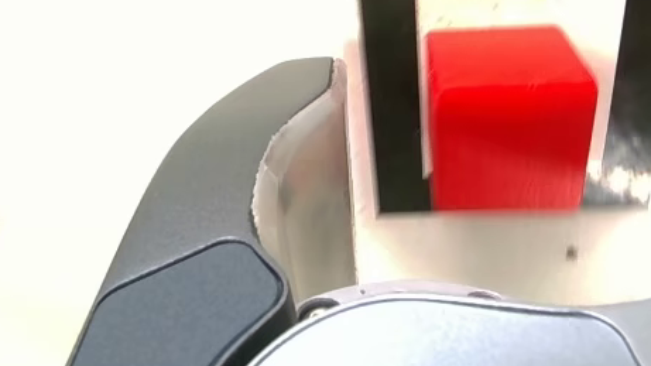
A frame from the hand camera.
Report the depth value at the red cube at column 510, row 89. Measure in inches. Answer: Somewhere near 5.4 inches.
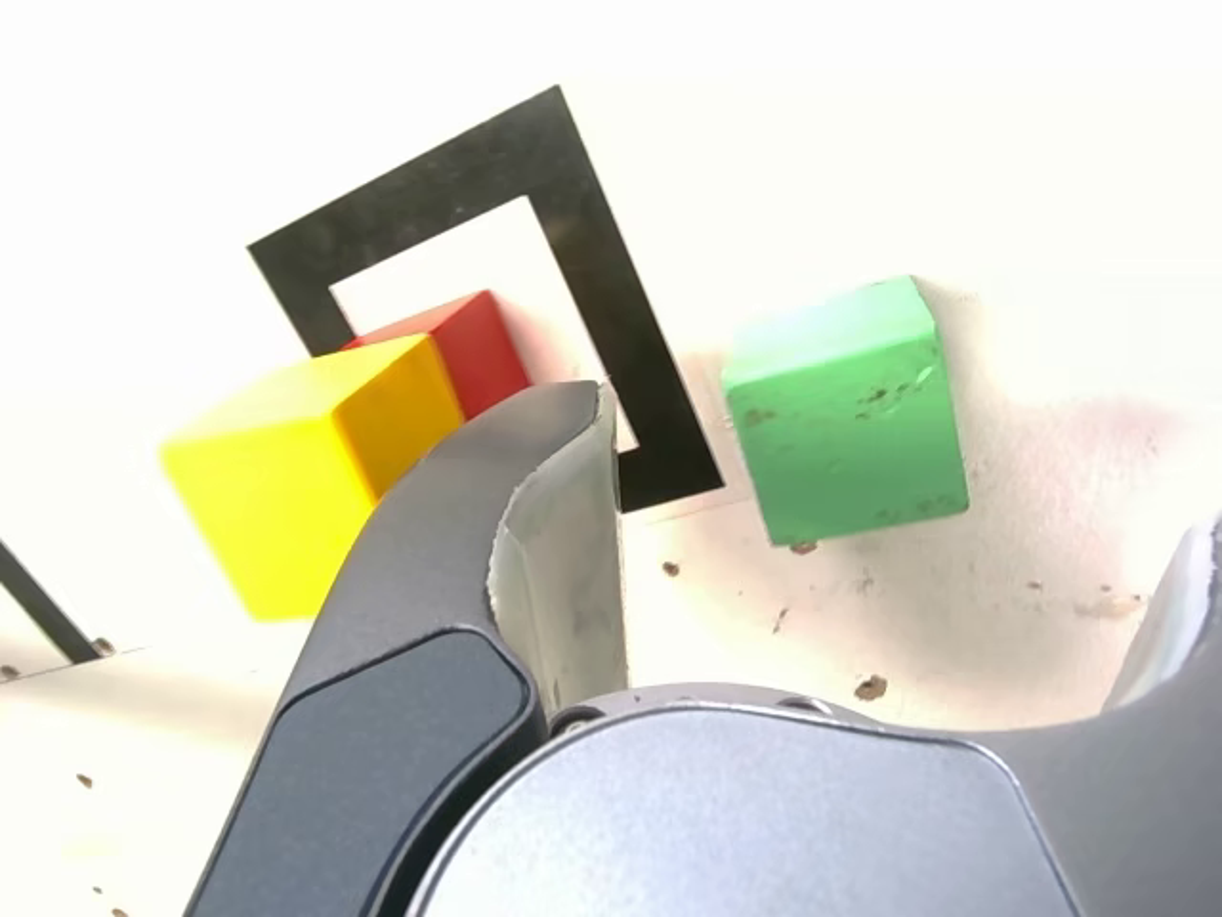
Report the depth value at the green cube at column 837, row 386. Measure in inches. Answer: Somewhere near 5.6 inches.
